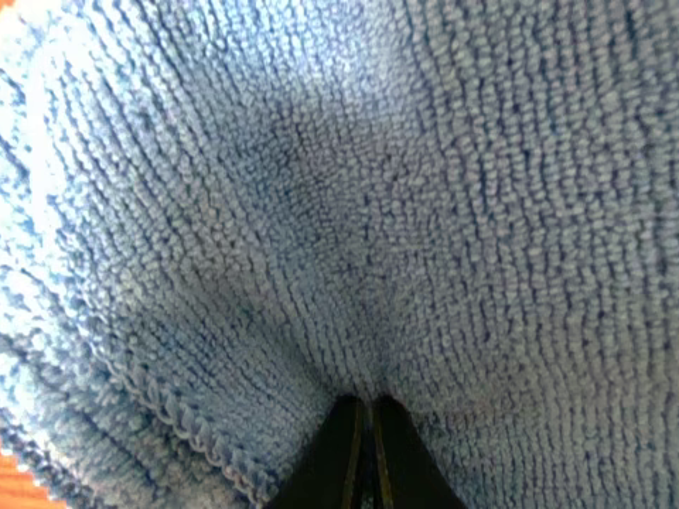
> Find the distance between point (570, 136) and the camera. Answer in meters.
0.077 meters
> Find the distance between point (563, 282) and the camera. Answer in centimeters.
8.1 centimeters
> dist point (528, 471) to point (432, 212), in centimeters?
5.9 centimeters
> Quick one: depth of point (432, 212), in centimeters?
8.6 centimeters
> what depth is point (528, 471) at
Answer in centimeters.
9.4 centimeters
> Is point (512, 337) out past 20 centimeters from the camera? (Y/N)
N
